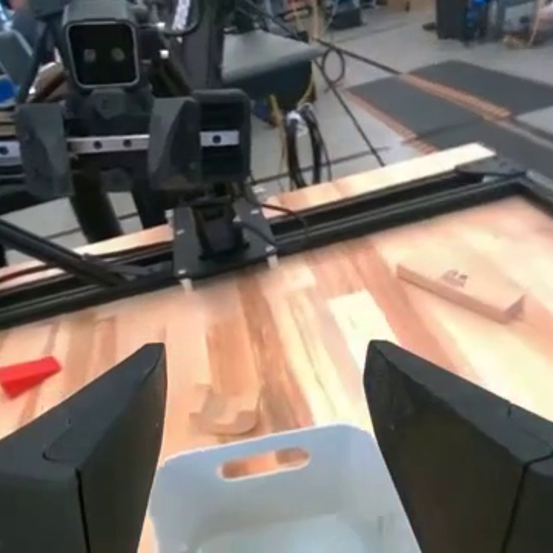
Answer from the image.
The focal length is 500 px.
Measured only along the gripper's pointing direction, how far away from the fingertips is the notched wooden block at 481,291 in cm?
32.9
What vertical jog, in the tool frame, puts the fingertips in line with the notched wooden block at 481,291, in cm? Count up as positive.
-11.6
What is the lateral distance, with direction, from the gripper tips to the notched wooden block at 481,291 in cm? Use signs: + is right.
23.2
